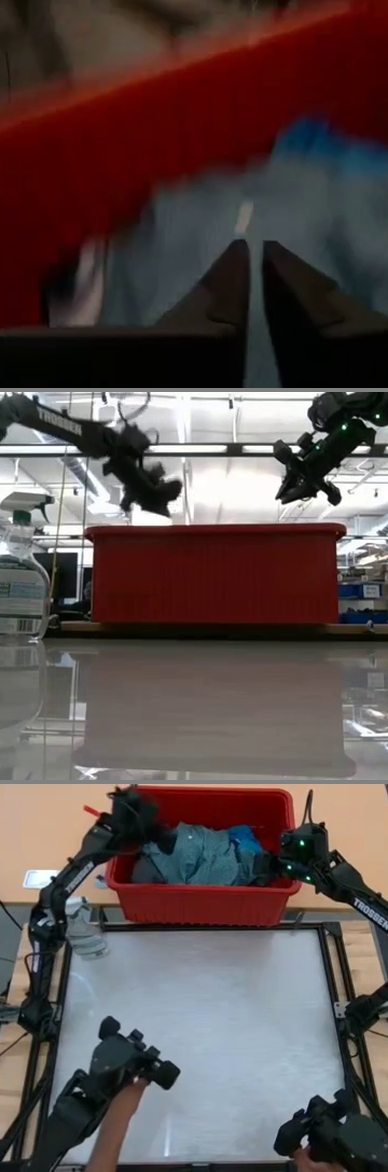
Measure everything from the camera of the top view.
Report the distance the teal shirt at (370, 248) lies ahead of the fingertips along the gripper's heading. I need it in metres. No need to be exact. 0.13 m
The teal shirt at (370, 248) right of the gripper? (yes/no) Yes
